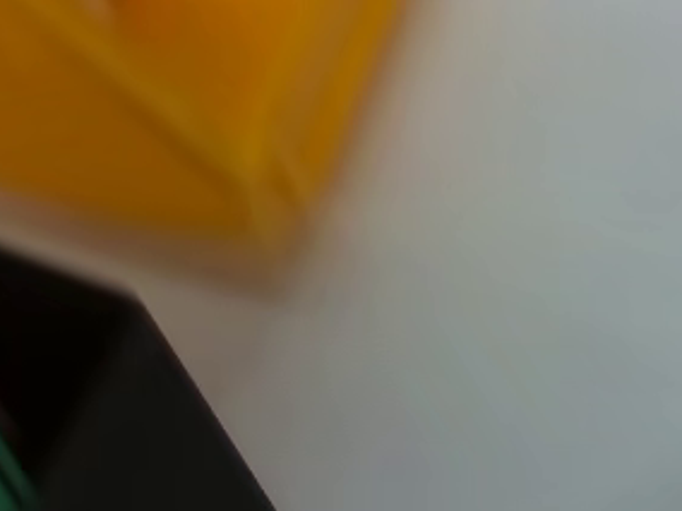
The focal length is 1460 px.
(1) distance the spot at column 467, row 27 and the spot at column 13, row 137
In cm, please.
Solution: Roughly 12.8 centimetres.
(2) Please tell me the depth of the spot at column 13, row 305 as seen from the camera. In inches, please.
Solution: The depth is 10.9 inches.
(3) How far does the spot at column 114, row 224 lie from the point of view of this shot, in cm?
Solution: 39.1 centimetres.
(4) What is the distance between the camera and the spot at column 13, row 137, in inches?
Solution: The depth is 14.0 inches.
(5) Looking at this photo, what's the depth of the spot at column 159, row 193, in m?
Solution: 0.348 metres from the camera.
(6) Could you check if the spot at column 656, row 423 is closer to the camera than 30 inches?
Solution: yes
